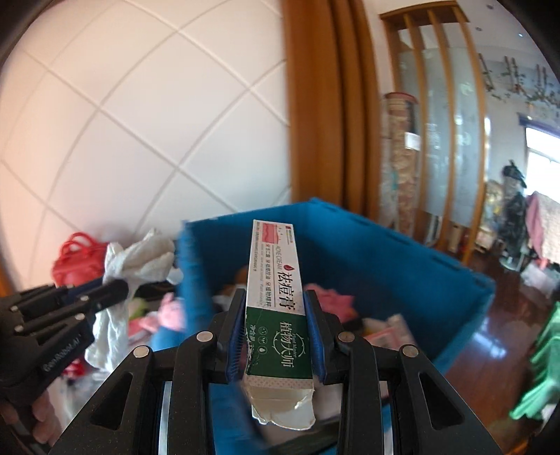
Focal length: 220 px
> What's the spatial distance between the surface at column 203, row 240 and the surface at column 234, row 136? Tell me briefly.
Estimated: 15.4 inches.
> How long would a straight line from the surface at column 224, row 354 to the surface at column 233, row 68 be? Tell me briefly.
Close to 32.5 inches.
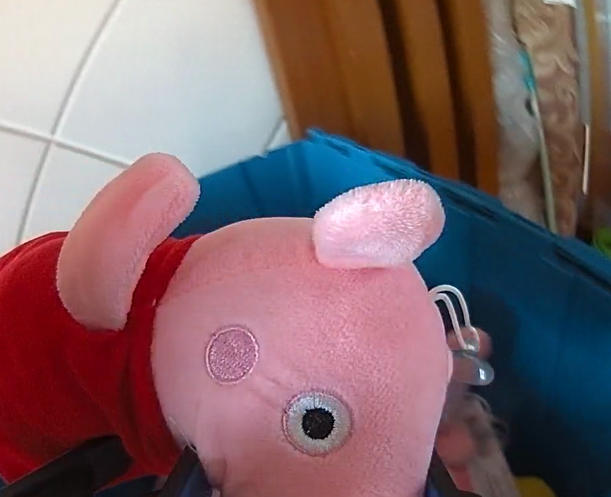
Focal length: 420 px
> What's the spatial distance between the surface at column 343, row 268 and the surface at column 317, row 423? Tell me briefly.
Estimated: 1.5 inches.
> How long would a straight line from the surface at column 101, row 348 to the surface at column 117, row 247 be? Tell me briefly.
Close to 1.4 inches.
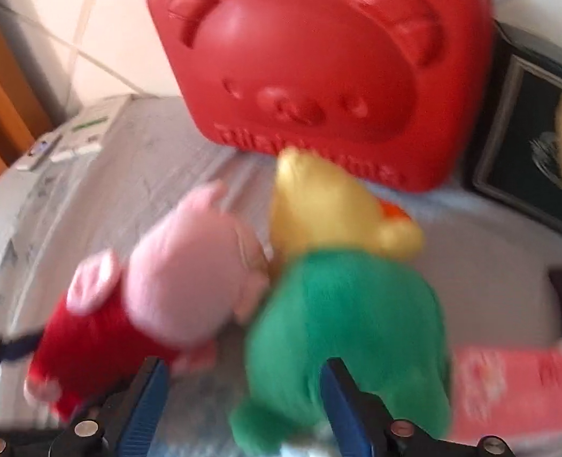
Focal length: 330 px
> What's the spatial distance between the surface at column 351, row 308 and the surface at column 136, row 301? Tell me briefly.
Estimated: 4.1 inches.
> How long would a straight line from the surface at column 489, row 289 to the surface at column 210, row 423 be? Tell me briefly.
Close to 9.1 inches.
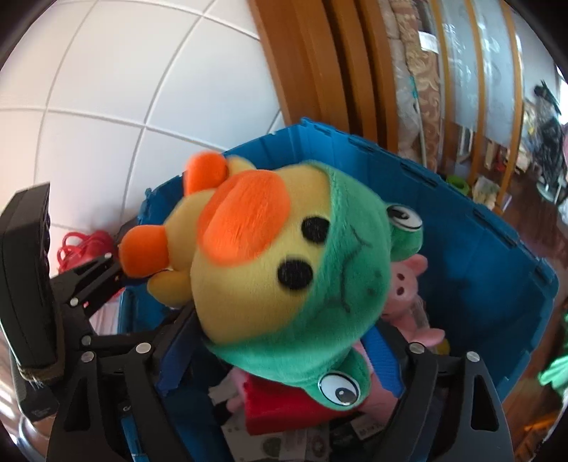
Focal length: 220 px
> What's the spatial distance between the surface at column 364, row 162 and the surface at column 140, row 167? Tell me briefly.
Estimated: 23.7 inches.
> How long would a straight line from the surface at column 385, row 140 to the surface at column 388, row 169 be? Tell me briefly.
Close to 23.6 inches.
